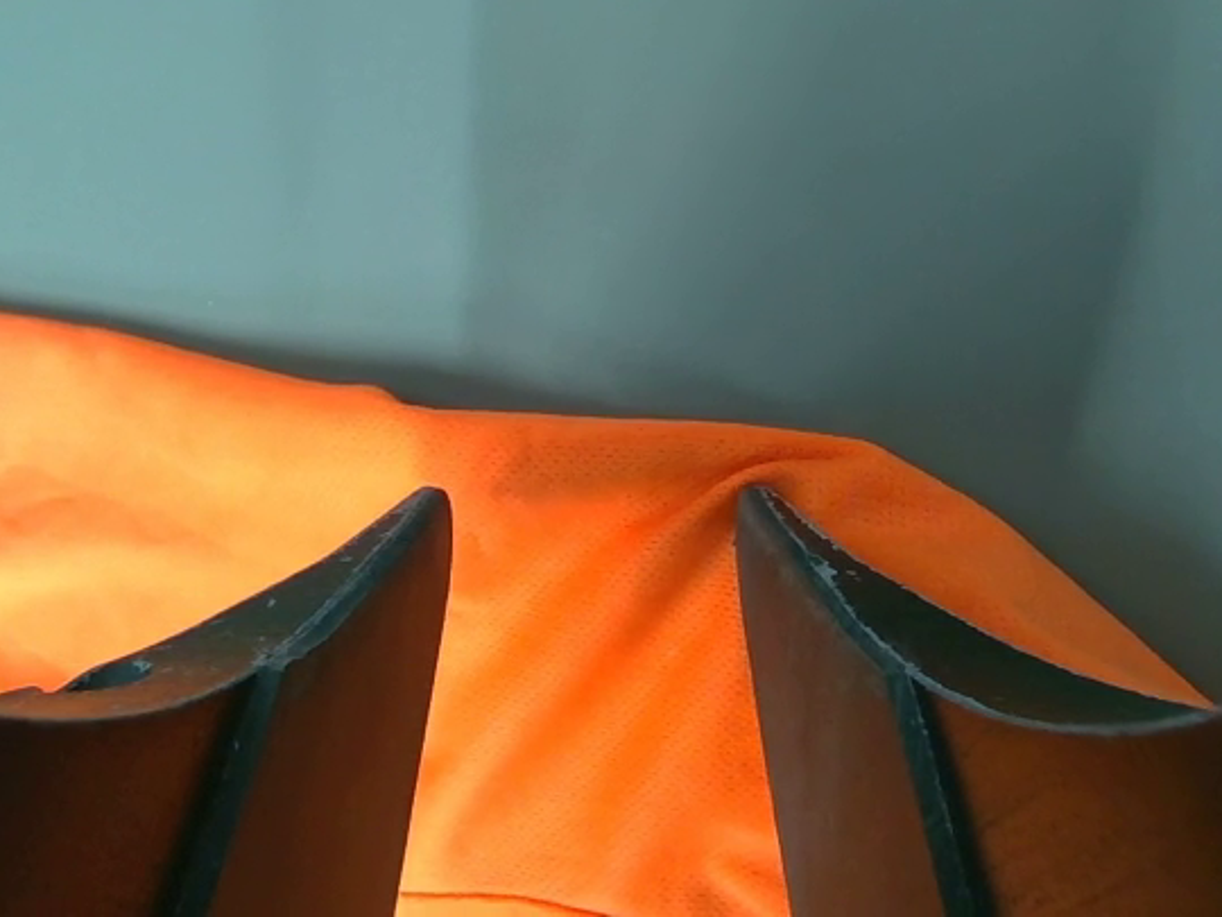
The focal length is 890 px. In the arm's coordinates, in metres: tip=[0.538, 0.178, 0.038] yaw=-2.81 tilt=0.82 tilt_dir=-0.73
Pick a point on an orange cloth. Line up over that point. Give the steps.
Orange cloth: at (594, 601)
Going straight down, the gripper lands at: (607, 493)
Gap right in the image ≈ -0.002 m
Gap up in the image ≈ -0.019 m
Image right, in the arm's axes = (cos(yaw), sin(yaw)) = (cos(-2.81), sin(-2.81)) = (-0.946, -0.326)
Image up, in the arm's axes = (-sin(yaw), cos(yaw)) = (0.326, -0.946)
Move = gap right × image right + gap up × image up = -0.002 × (-0.946, -0.326) + (-0.019) × (0.326, -0.946) = (-0.004, 0.019) m
Goal = tip + move = (0.538, 0.178) + (-0.004, 0.019) = (0.534, 0.197) m
Distance to move = √((-0.004)² + 0.019²) = 0.019 m
Lined up already (within 0.02 m)? 0.019 < 0.02, so yes
